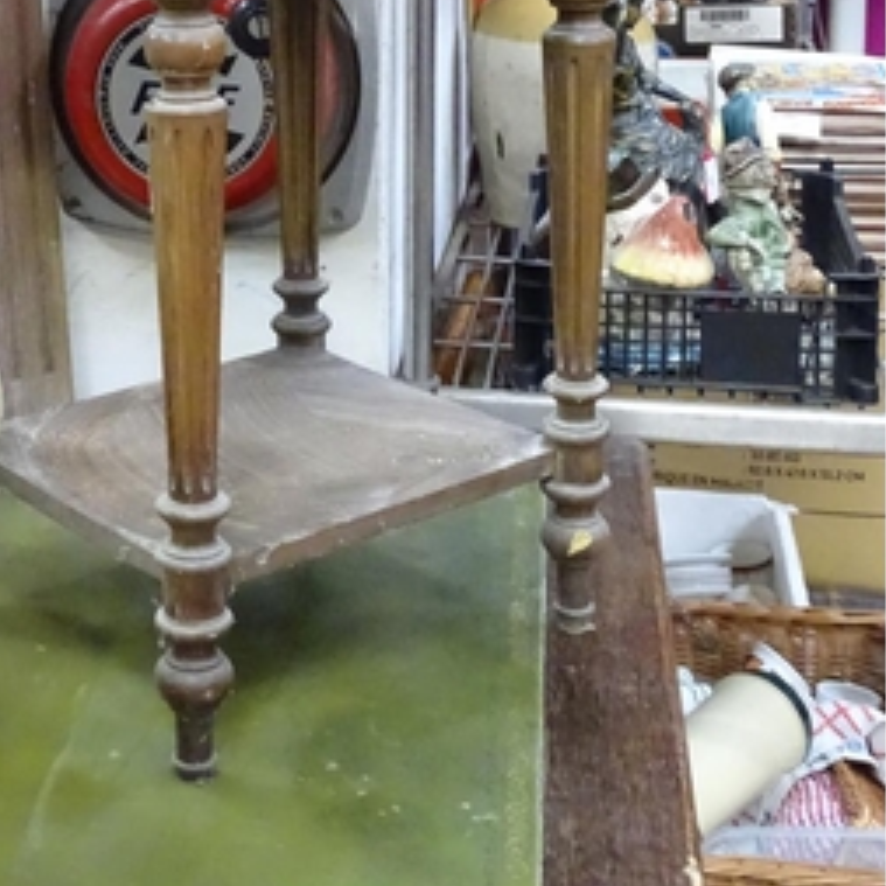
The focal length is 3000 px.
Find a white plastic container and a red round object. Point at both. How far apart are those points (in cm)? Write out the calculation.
White plastic container: at (730, 544), depth ≈ 301.2 cm
Red round object: at (127, 89), depth ≈ 268.1 cm
Difference across the image ≈ 75.1 cm
Depth difference = 301.2 - 268.1 = 33.1 cm
Straight-line distance = √(difference across the image² + depth difference²) = √(75.1² + 33.1²) = 82.1 cm
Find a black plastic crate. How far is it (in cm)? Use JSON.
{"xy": [726, 320], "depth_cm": 276.1}
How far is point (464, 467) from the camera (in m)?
2.34
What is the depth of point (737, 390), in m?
2.77
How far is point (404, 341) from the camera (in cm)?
286.2
